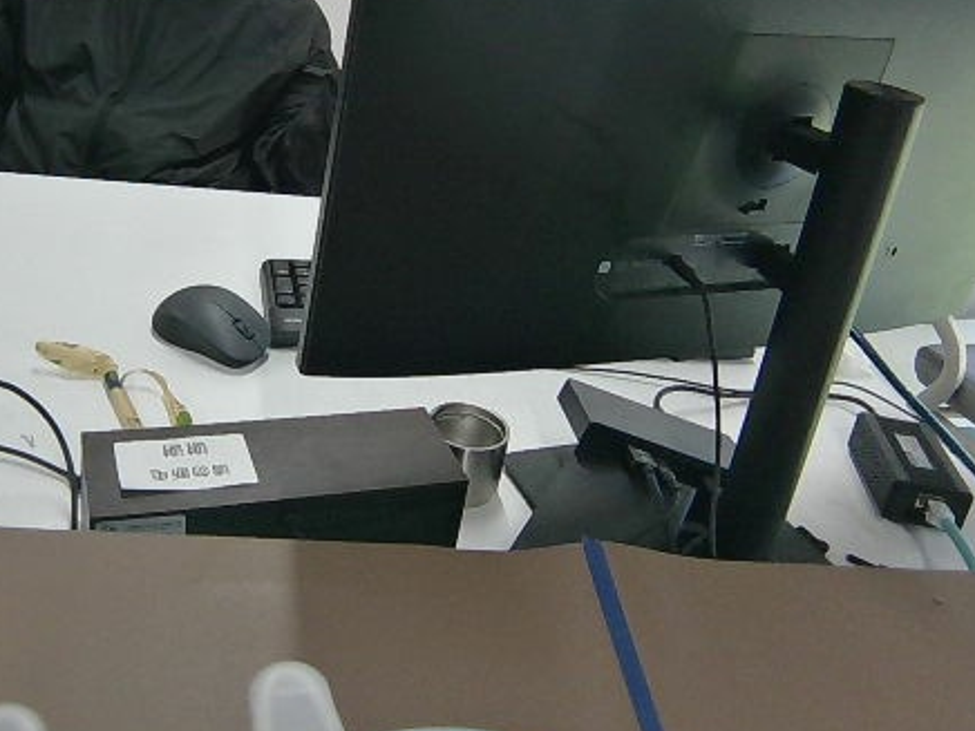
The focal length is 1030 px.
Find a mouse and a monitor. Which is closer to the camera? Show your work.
Mouse: pixel (204, 320), depth ≈ 85.0 cm
Monitor: pixel (607, 5), depth ≈ 52.2 cm
Depths: 52.2 < 85.0
Answer: monitor
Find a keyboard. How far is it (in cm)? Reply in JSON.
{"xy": [285, 276], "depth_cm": 95.0}
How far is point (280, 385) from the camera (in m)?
0.823
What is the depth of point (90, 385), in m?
0.793
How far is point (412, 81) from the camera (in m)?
0.513
